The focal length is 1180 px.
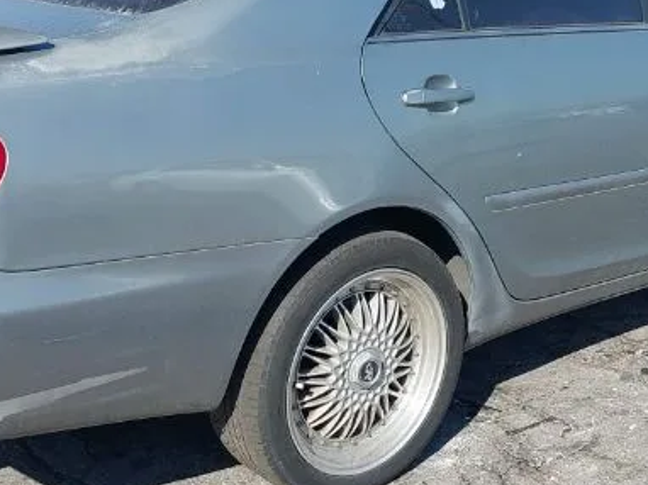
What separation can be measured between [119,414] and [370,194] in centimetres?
80

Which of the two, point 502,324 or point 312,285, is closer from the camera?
point 312,285

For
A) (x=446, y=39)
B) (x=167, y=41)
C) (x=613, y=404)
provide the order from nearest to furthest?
(x=167, y=41) < (x=446, y=39) < (x=613, y=404)

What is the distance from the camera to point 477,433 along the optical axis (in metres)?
3.56

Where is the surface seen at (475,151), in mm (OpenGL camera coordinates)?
(402, 241, -3113)

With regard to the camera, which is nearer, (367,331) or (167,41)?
(167,41)

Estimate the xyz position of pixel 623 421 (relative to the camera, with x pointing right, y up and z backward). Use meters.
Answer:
(0.92, -0.55, -3.66)

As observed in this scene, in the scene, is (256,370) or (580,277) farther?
(580,277)

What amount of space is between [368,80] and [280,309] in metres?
0.61

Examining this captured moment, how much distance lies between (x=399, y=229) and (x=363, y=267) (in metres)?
0.22

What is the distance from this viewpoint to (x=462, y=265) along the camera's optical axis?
328cm

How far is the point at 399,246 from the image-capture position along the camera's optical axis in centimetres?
303

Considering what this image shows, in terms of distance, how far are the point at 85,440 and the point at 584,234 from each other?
159 centimetres

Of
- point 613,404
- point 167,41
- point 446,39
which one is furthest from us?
point 613,404

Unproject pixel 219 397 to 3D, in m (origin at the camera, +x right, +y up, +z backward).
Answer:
(-0.25, -0.37, -2.82)

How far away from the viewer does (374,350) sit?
317cm

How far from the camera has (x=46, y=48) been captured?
99.3 inches

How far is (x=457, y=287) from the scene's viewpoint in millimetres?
3303

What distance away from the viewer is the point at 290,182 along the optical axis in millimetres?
2740

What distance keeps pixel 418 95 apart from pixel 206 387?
2.98ft

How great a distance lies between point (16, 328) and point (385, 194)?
3.21 ft

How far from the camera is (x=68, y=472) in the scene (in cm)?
329

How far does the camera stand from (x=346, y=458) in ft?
10.5
